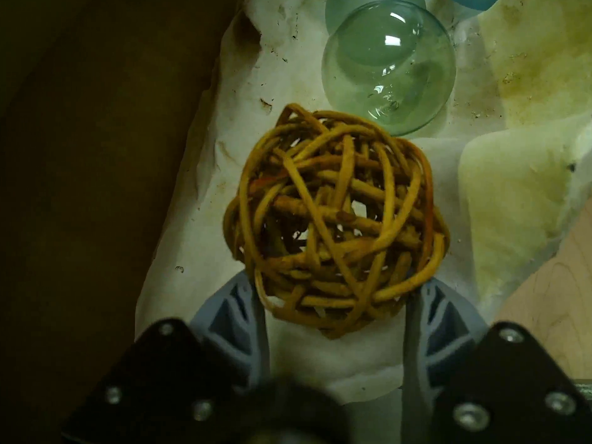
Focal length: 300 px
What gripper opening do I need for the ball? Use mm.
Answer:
71 millimetres
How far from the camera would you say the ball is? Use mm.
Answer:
90 millimetres
